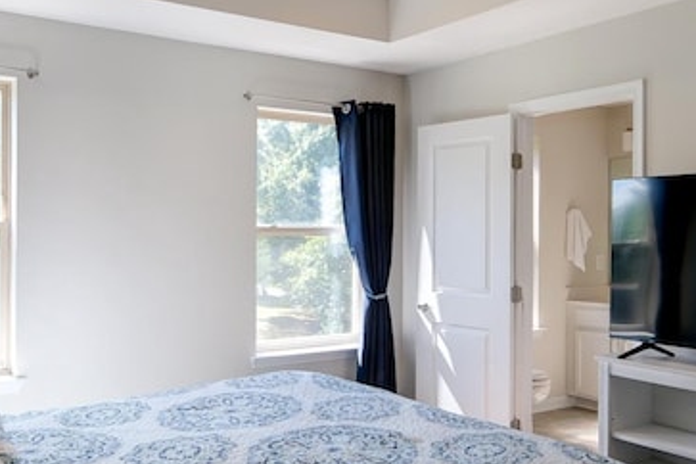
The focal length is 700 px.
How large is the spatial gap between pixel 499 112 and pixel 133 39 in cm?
210

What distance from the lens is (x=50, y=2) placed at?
127 inches

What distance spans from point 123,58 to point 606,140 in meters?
3.84

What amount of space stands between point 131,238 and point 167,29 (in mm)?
1122

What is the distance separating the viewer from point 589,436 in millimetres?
4720

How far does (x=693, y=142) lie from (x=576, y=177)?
2.37m

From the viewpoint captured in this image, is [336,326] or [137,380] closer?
[137,380]

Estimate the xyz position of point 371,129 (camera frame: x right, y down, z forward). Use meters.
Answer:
(0.14, -0.65, 4.49)

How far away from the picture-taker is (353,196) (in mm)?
4456

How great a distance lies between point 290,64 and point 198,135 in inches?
30.7

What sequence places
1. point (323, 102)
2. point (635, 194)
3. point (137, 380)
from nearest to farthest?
point (635, 194), point (137, 380), point (323, 102)

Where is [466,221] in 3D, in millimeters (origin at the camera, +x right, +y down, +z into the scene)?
(704, -63, 4204)

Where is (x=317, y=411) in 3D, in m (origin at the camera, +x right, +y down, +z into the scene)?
(-0.11, 0.62, 2.41)

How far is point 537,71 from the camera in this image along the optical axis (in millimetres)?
3893

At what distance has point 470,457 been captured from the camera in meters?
1.93

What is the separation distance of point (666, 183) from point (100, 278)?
108 inches

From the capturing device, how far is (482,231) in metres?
4.10

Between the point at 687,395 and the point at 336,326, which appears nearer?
the point at 687,395

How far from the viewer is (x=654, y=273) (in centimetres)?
306

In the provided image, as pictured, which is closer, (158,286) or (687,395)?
(687,395)

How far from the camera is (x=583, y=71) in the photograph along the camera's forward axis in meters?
3.66

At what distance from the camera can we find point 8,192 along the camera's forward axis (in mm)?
3416

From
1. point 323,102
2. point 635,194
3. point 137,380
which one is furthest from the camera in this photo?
point 323,102
